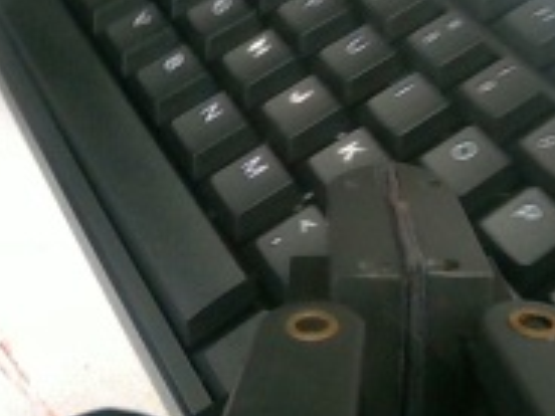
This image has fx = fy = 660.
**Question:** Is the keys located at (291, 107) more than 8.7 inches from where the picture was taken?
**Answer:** no

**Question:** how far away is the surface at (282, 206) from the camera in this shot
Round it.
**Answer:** 14 centimeters

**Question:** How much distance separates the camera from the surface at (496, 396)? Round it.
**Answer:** 7 centimeters

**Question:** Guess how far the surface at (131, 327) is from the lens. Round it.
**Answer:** 15 centimeters

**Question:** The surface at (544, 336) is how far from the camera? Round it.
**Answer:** 7 centimeters

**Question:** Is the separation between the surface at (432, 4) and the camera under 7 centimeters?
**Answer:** no

